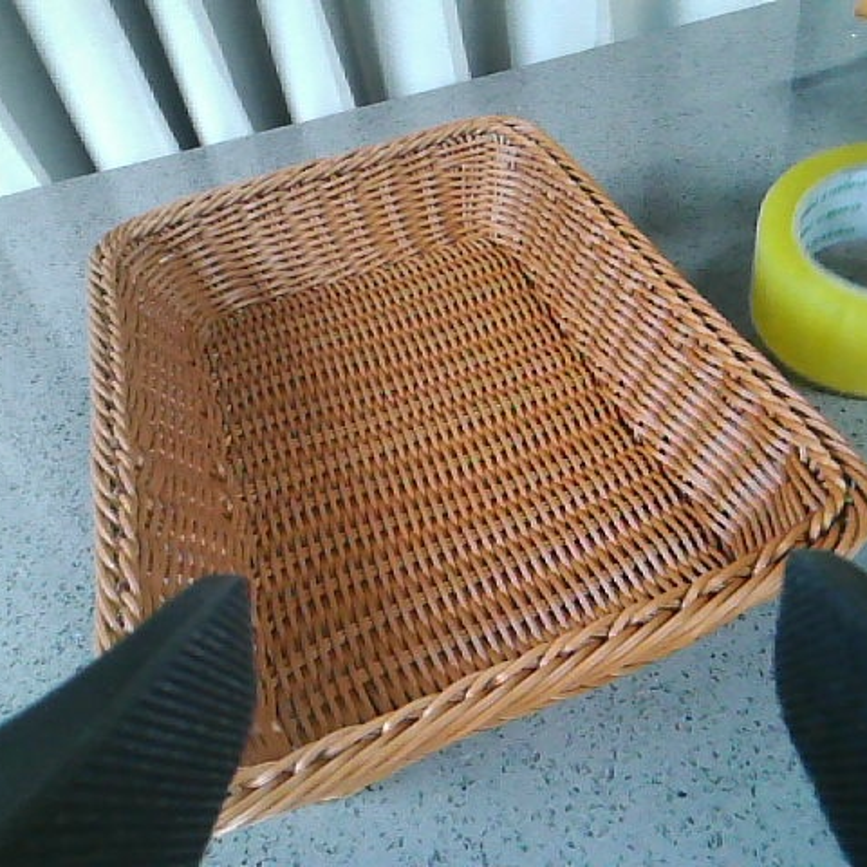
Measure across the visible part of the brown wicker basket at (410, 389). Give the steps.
Physical span ≈ 23.9 cm
Edges: (98, 567), (706, 304)
Span in the image = √((706 − 98)² + (567 − 304)²) = 662 px
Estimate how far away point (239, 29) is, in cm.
64.3
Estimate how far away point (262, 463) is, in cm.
39.3
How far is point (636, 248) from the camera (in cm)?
39.4
